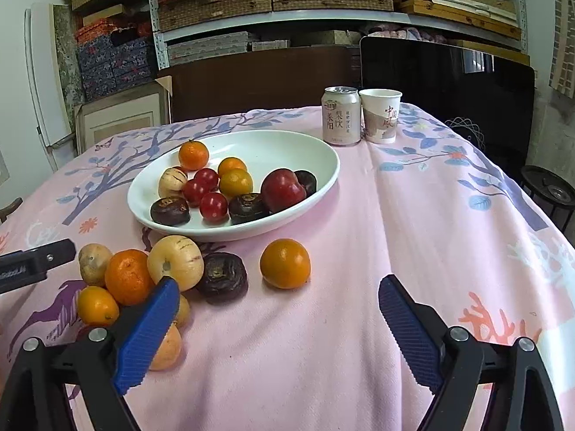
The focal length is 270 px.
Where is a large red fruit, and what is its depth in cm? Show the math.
Location: (283, 190)
Edges: (262, 199), (298, 180)
Size in the image = sqrt((298 - 262)**2 + (199 - 180)**2) = 41 px
True size ~ 3.6 cm
Depth = focal length * true size / size in the image = 270 * 3.6 / 41 = 23.7 cm
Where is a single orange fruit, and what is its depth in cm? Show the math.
Location: (285, 263)
Edges: (259, 264), (310, 264)
Size in the image = 310 - 259 = 51 px
True size ~ 3.8 cm
Depth = focal length * true size / size in the image = 270 * 3.8 / 51 = 20.1 cm
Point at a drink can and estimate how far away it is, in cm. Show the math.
Location: (340, 116)
Edges: (321, 116), (361, 115)
Size in the image = sqrt((361 - 321)**2 + (116 - 115)**2) = 40 px
True size ~ 6.3 cm
Depth = focal length * true size / size in the image = 270 * 6.3 / 40 = 42.5 cm
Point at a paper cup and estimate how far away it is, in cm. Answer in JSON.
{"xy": [381, 115], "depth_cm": 39.4}
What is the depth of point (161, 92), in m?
1.104
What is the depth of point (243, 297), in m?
0.200
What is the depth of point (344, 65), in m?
1.039
